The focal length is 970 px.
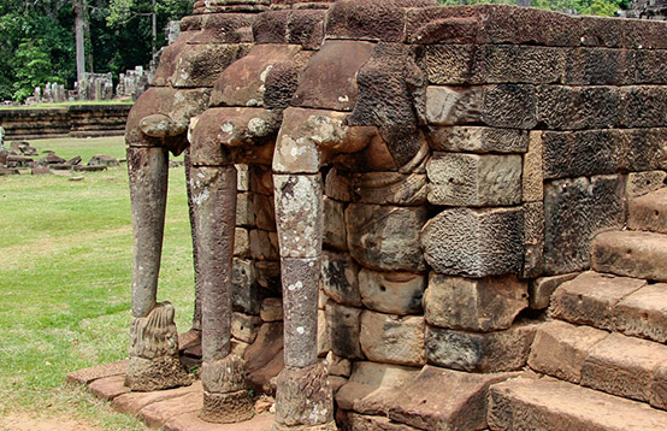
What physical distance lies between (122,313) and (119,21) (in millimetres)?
41914

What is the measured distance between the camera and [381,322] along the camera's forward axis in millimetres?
6121

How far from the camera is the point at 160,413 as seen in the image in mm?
6636

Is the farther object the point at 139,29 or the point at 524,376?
the point at 139,29

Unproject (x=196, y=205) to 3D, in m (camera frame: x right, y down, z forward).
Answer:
(-0.87, -0.07, 6.20)

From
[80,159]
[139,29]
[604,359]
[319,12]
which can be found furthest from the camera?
[139,29]

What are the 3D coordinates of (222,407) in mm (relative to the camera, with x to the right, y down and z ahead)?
(-717, 1237, 6289)

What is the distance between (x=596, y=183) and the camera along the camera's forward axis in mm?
6285

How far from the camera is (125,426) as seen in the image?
6.67m

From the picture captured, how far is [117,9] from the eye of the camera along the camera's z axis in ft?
158

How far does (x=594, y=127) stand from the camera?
620cm

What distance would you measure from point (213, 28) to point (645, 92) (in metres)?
3.11

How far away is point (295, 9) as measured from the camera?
260 inches

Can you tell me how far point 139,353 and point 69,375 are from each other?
1.03 meters

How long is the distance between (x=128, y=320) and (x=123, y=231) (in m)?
5.62

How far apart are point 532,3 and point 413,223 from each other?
40.4m

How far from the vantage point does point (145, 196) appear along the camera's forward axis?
7062mm

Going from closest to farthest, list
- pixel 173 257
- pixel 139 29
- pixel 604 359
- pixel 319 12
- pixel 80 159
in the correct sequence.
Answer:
pixel 604 359, pixel 319 12, pixel 173 257, pixel 80 159, pixel 139 29

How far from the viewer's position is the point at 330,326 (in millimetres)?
6487

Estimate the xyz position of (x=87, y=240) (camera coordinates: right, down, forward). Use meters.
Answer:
(-3.65, 0.37, 14.48)

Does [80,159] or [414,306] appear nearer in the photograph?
[414,306]

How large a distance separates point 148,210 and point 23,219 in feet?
33.2

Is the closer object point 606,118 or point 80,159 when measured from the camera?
point 606,118
